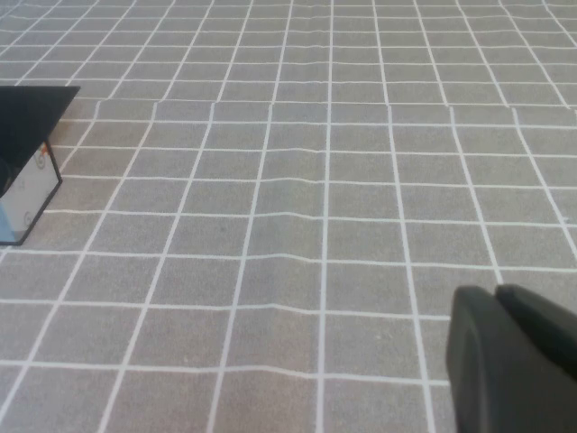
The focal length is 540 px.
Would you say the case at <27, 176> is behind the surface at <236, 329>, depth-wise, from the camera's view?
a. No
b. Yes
b. Yes

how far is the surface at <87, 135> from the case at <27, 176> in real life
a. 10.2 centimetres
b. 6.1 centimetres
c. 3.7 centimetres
a. 10.2 centimetres

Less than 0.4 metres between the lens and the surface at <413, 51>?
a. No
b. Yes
a. No

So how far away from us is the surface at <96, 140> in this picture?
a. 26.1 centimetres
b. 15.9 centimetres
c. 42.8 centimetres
c. 42.8 centimetres

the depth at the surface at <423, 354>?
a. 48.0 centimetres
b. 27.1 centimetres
b. 27.1 centimetres

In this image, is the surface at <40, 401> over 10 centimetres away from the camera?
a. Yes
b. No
a. Yes

